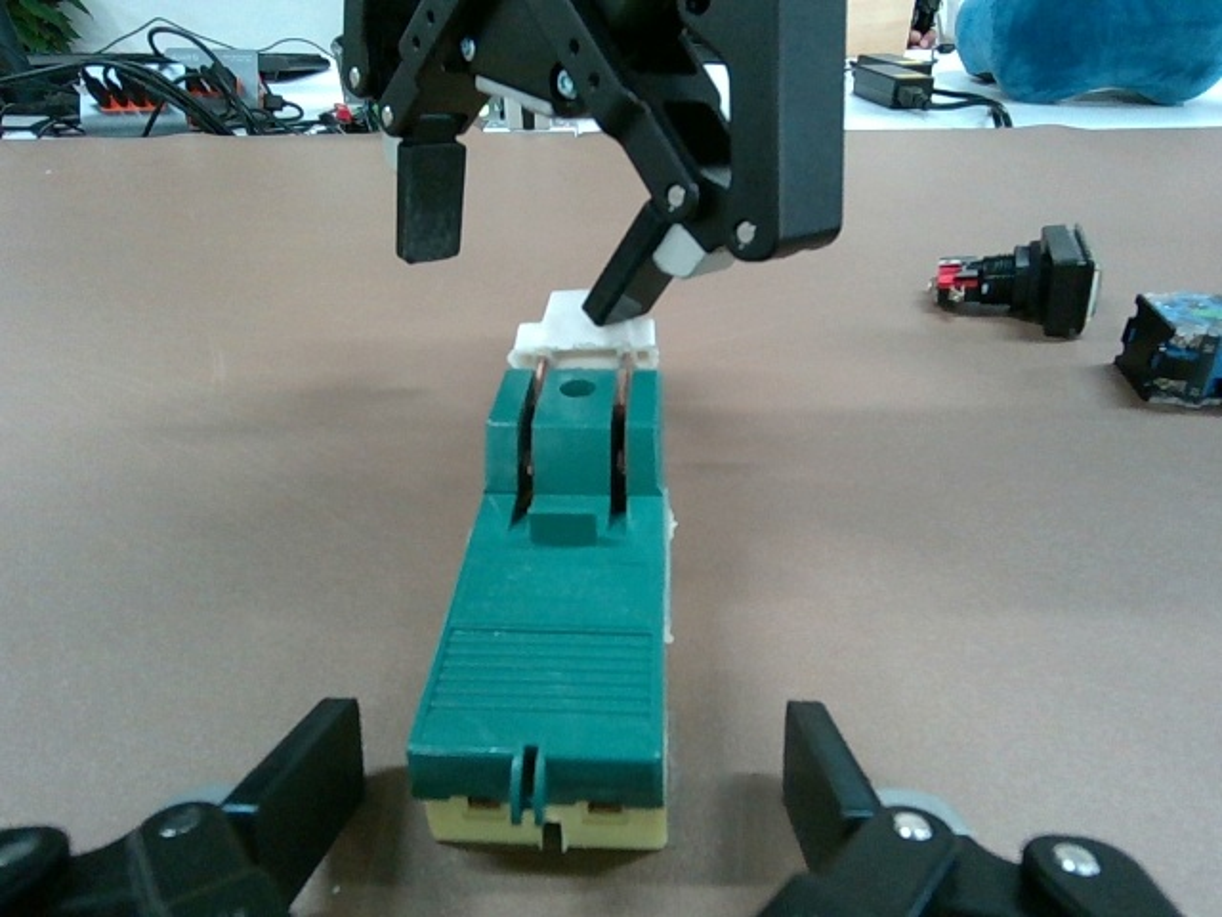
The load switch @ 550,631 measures forty-four millimetres across.
